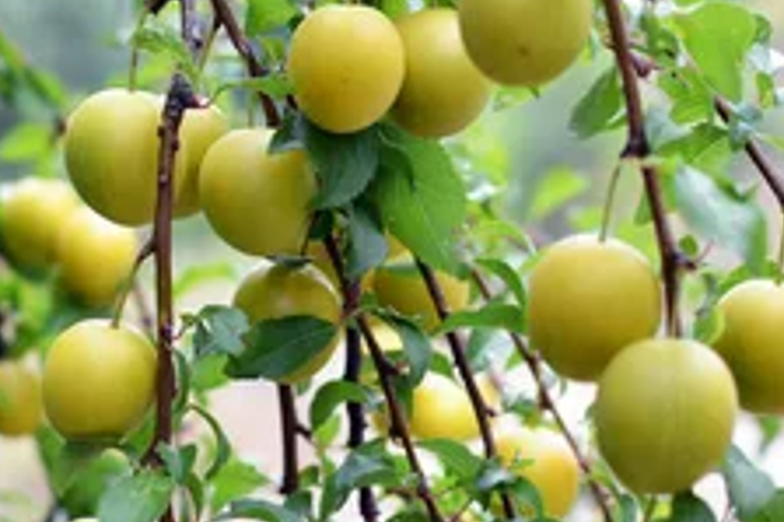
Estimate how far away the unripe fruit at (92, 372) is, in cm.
45.4
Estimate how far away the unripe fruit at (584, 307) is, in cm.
36.9
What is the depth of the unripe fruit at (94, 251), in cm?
73.4
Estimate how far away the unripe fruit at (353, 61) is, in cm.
40.5
